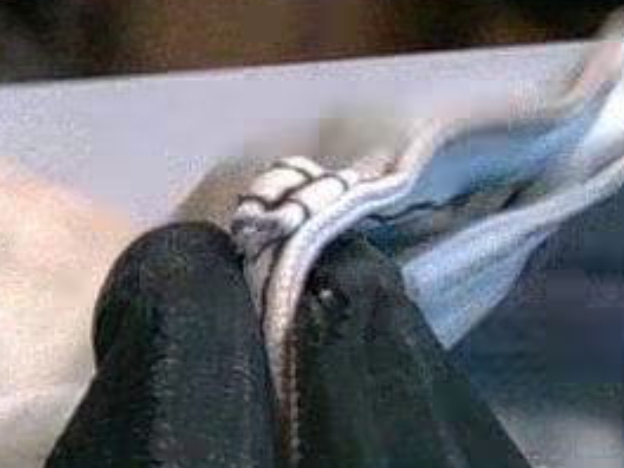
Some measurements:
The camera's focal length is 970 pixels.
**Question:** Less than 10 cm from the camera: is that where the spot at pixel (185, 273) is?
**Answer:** Yes

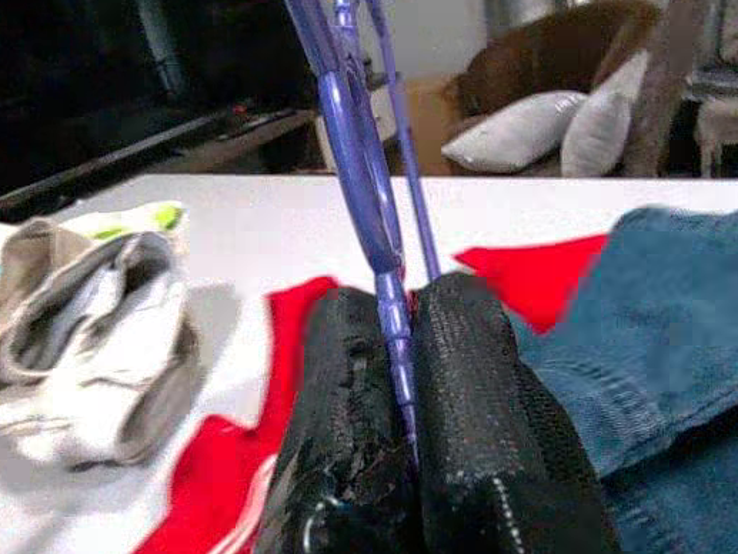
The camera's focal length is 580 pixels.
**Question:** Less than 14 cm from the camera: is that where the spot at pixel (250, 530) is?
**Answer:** No

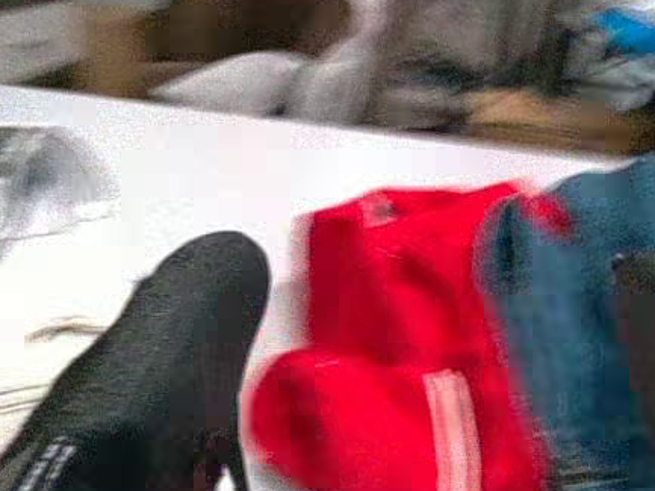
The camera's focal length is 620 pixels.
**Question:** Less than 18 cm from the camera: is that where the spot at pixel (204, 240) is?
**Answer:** Yes

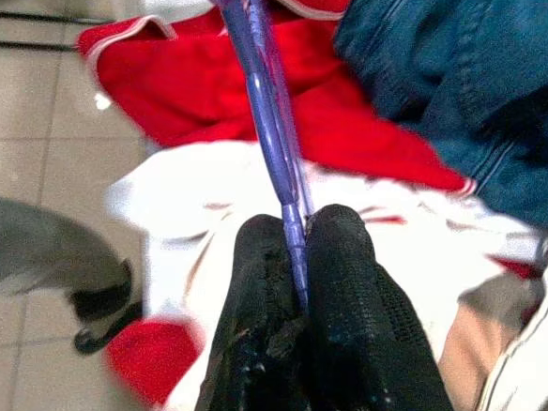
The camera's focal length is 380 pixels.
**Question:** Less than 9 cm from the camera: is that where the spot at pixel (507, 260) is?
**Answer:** No

